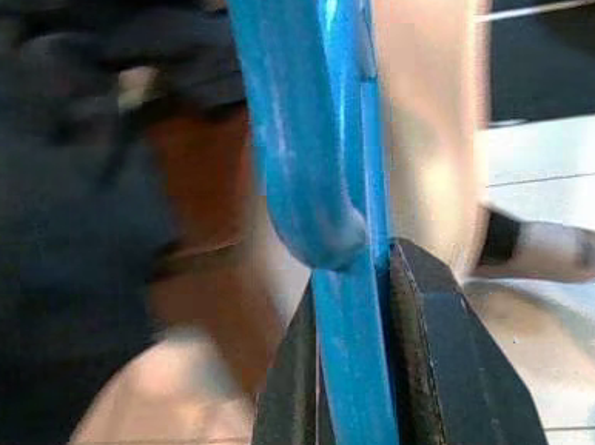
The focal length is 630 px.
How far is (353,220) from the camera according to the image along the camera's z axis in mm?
65

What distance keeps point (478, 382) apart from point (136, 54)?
0.364 metres

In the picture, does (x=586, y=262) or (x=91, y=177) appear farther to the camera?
(x=586, y=262)

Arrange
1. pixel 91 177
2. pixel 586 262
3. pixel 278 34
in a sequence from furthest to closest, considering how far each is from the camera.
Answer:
1. pixel 586 262
2. pixel 91 177
3. pixel 278 34

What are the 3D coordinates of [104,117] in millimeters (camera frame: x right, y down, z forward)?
(-116, -63, 373)

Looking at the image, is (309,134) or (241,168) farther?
(241,168)

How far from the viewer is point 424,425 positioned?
0.234ft

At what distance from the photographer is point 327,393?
0.235ft

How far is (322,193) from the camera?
0.060 m

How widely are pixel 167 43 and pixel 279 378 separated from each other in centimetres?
34.4

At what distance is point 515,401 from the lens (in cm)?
7.4

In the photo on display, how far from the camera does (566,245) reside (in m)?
0.908

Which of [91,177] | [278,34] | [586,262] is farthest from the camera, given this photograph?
[586,262]

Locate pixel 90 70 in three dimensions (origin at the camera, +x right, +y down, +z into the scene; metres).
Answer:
(-0.130, -0.095, 0.387)

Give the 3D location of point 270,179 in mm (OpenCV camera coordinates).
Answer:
(-3, -4, 61)

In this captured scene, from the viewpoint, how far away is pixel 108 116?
37.5 cm

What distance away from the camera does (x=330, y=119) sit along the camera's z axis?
0.195ft

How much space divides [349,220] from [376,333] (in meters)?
0.014

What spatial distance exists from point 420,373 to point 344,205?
25 millimetres

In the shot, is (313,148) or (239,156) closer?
(313,148)

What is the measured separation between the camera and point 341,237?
6.4 centimetres
